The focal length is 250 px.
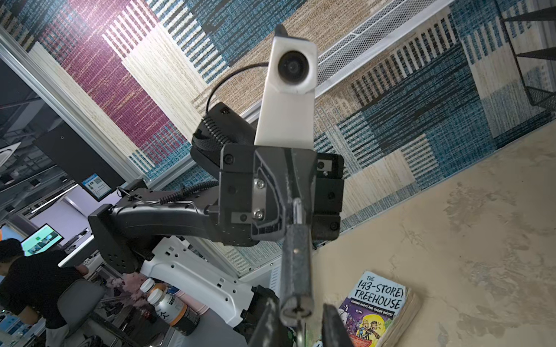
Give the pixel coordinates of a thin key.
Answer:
[300, 346]

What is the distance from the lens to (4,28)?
651 mm

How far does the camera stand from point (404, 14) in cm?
46.1

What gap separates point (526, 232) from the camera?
14.97 inches

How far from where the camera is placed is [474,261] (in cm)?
40.2

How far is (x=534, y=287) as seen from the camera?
1.056 feet

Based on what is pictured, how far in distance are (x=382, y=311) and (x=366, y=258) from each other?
16.0 cm

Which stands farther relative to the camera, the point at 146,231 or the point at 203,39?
the point at 203,39

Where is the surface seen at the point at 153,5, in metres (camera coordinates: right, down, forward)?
(-0.268, -0.344, 0.585)

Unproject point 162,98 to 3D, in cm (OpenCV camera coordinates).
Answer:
(-28.7, -17.7, 66.9)

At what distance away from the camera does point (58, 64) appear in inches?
26.30

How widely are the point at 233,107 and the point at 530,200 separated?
650mm

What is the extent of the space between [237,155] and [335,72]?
38.9cm

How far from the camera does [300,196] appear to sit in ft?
0.427

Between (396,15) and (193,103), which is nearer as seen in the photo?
(396,15)

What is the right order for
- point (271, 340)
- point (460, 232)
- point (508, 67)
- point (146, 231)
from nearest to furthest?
point (271, 340) < point (146, 231) < point (460, 232) < point (508, 67)

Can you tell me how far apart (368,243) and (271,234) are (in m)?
0.512

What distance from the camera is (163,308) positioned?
0.770m
